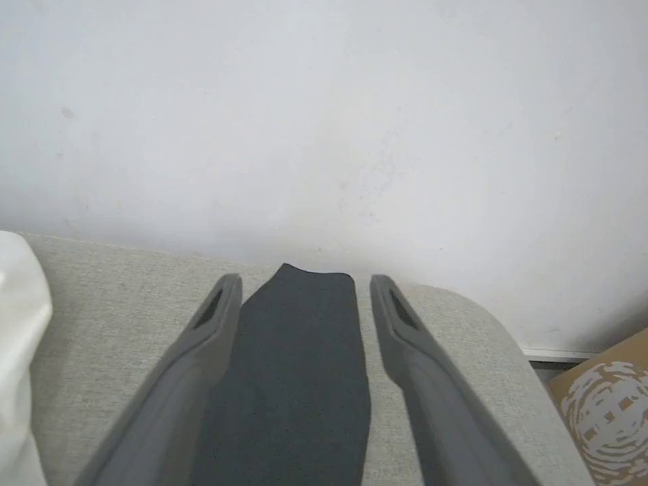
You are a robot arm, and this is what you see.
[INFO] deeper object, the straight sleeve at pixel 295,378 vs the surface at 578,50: the surface at 578,50
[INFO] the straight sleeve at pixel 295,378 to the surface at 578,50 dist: 368 mm
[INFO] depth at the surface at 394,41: 288 mm
